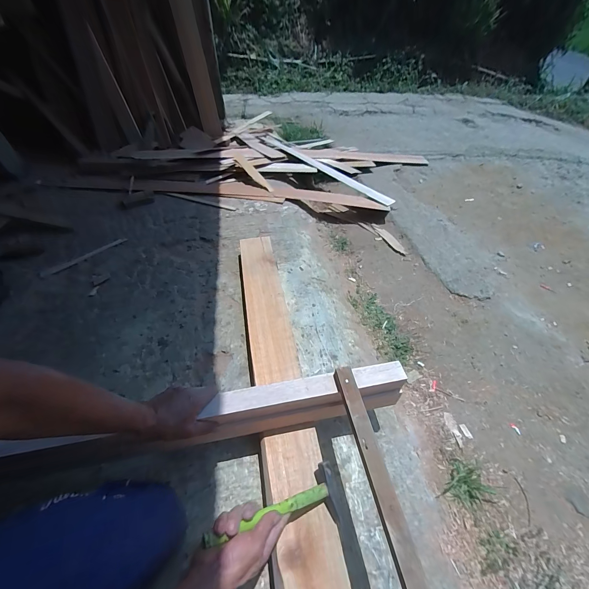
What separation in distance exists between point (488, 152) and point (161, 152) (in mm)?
2313

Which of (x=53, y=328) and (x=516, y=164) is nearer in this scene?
(x=53, y=328)

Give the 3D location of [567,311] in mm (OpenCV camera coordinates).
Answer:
(1069, 66, 1129)

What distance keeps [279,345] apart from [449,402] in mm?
527

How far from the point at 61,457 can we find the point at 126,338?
38.3cm

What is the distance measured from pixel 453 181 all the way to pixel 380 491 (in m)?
1.956

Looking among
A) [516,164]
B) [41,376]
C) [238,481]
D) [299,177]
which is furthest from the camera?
[516,164]

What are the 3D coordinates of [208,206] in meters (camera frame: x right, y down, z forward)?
(-0.406, -0.417, 1.363)

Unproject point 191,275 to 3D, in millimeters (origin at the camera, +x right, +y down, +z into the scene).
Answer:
(-379, -71, 1063)

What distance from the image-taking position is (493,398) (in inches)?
33.24

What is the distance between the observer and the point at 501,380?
88.3 centimetres

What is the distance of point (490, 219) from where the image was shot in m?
1.580

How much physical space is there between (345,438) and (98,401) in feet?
1.678

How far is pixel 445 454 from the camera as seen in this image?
2.400ft

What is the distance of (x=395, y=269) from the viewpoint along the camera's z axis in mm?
1228

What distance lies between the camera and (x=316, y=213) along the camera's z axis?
59.24 inches

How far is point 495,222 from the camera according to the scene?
5.148 feet

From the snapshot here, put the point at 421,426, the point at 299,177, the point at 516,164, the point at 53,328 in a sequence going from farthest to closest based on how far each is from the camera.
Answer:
1. the point at 516,164
2. the point at 299,177
3. the point at 53,328
4. the point at 421,426

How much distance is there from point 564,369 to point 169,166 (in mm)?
1865

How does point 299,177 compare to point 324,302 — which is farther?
point 299,177

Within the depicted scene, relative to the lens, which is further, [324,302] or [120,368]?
[324,302]

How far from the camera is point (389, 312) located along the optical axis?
106.5 centimetres

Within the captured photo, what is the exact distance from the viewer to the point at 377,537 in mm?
547
